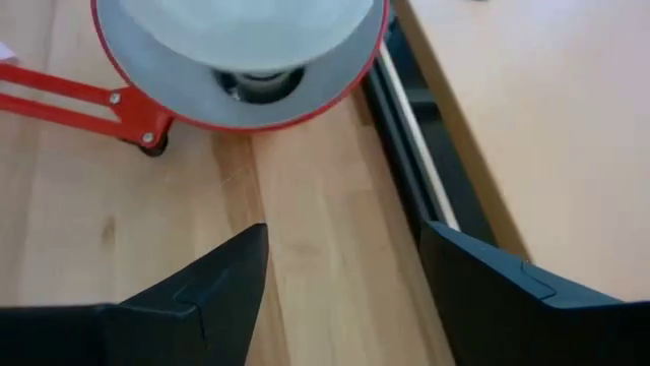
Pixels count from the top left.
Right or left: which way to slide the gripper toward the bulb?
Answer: Left
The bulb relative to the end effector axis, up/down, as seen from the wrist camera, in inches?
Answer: Up 2.5 inches
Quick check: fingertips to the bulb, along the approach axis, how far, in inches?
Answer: About 0.9 inches
